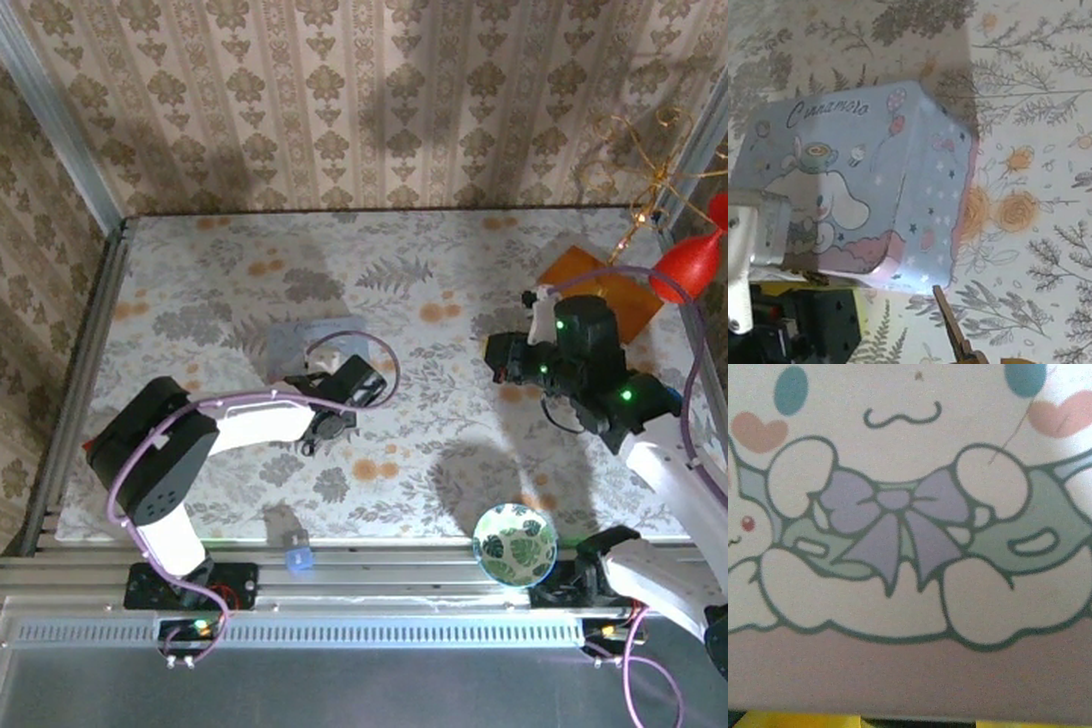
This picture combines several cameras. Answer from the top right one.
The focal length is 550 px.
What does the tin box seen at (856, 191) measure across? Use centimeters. 17.1cm wide.
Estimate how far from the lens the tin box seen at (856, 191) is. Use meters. It's about 0.336m away.
